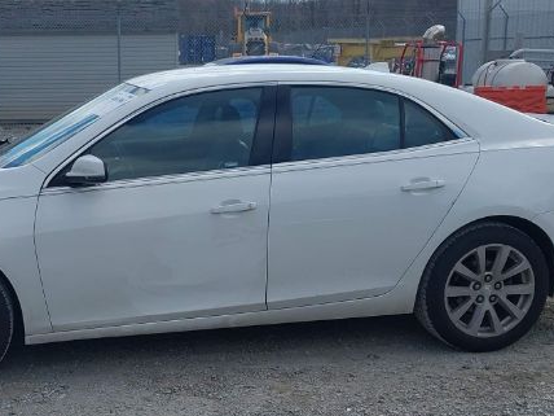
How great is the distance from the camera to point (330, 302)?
15.8ft

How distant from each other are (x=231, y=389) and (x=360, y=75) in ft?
6.03

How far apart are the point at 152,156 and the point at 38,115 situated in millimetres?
15792

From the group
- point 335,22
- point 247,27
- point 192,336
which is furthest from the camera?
point 335,22

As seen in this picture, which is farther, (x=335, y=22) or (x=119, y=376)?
(x=335, y=22)

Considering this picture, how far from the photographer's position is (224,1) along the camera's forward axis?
135ft

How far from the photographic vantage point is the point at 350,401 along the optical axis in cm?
436

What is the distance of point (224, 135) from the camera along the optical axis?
15.5ft

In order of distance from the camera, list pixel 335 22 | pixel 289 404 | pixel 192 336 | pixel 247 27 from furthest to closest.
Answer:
pixel 335 22
pixel 247 27
pixel 192 336
pixel 289 404

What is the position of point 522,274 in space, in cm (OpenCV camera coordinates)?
(131, 36, 499)

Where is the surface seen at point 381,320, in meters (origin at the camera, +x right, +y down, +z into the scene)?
(0.63, 0.69, 5.59)

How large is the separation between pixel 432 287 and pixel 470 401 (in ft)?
2.34

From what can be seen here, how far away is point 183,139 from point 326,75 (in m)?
0.89

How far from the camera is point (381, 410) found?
4.26m

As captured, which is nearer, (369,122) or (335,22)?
(369,122)

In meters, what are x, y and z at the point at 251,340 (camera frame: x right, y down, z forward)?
(-0.15, 0.76, 5.18)

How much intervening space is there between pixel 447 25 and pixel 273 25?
6.27 m

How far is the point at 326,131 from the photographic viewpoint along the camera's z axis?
4851mm

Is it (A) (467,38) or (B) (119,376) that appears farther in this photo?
(A) (467,38)

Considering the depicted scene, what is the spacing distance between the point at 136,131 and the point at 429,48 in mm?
18801

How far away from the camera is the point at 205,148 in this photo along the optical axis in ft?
15.3

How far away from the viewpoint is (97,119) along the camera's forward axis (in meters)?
4.66

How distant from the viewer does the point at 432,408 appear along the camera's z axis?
169 inches
